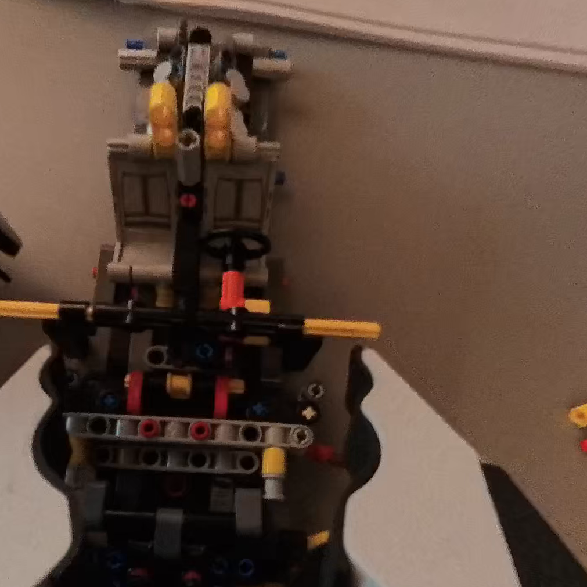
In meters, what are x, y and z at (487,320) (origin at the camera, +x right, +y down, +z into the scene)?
(0.074, 0.015, 0.204)

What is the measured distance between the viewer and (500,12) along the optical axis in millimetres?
275

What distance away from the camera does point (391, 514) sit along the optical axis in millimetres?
75

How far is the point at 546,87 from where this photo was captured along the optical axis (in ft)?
0.86

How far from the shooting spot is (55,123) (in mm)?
214

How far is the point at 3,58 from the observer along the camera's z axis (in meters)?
0.23

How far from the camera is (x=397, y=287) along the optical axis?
204 millimetres

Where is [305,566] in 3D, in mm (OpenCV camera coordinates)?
(4, 86, 135)

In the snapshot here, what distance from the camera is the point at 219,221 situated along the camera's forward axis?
16.6 centimetres

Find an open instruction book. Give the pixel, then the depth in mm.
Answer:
(439, 6), 272 mm

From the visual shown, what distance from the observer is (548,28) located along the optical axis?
274 millimetres
